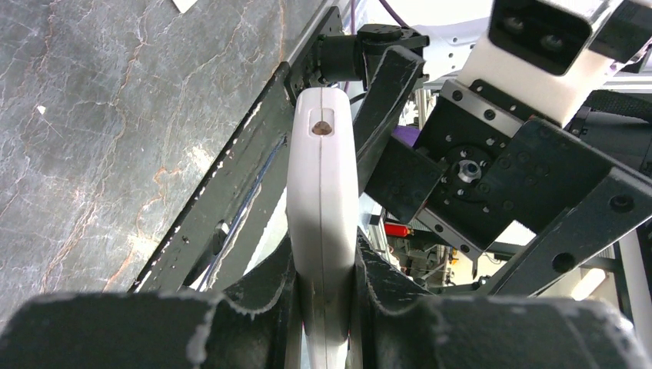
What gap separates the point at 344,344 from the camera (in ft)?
0.35

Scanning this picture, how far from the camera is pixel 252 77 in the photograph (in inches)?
14.13

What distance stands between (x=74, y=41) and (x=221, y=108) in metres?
0.13

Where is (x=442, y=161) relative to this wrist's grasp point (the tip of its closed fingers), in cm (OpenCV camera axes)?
(7.0, -3.4, 5.2)

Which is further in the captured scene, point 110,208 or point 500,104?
point 110,208

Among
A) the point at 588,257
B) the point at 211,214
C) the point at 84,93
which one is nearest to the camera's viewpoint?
the point at 588,257

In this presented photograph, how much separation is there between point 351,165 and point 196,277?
0.919ft

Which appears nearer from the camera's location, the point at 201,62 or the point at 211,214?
the point at 201,62

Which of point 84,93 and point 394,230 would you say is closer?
point 84,93

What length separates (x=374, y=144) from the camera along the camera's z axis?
18.5 centimetres

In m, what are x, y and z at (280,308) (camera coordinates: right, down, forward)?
(-0.009, 0.023, 0.062)

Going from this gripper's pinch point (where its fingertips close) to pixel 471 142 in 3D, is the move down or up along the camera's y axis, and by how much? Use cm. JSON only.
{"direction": "up", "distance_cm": 4.4}

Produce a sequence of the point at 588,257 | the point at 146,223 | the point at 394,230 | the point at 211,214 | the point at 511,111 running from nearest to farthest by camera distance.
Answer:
1. the point at 588,257
2. the point at 511,111
3. the point at 146,223
4. the point at 211,214
5. the point at 394,230

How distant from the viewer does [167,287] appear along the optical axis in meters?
0.28

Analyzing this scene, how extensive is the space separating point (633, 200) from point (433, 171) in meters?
0.09

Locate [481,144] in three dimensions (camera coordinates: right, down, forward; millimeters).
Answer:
(86, -23, 188)

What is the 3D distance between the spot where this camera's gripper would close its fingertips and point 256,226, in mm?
255

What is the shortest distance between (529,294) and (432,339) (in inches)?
5.62

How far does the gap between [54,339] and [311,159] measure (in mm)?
54

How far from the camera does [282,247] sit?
4.28 inches

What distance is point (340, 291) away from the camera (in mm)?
89

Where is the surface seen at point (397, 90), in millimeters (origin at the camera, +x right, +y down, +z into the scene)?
(36, -51, 179)

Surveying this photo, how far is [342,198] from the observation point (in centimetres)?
7.2

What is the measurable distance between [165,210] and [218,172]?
2.66 inches

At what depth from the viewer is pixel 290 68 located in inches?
16.72

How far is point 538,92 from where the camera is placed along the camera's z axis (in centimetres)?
16.4

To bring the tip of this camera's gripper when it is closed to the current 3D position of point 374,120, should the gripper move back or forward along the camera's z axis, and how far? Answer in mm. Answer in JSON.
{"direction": "forward", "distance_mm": 34}
